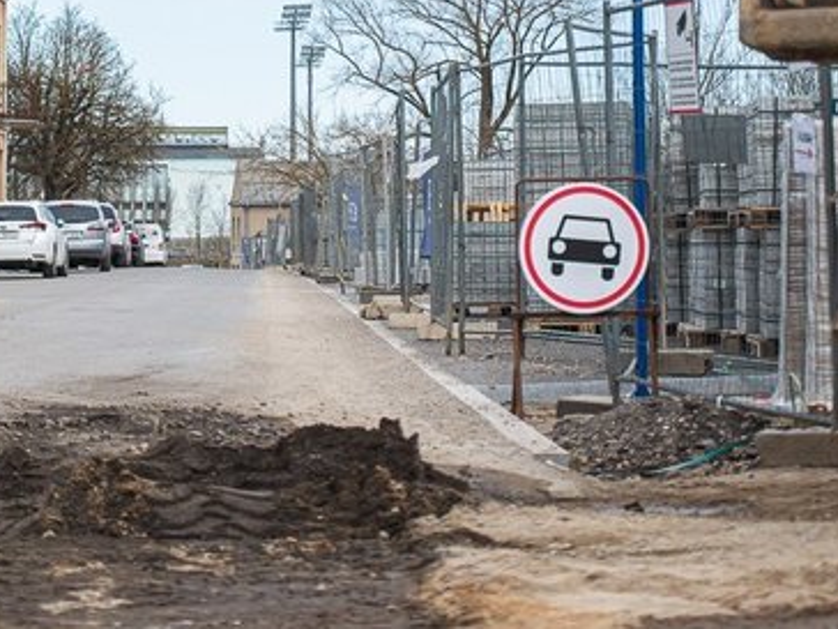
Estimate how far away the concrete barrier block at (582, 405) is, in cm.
1371.1
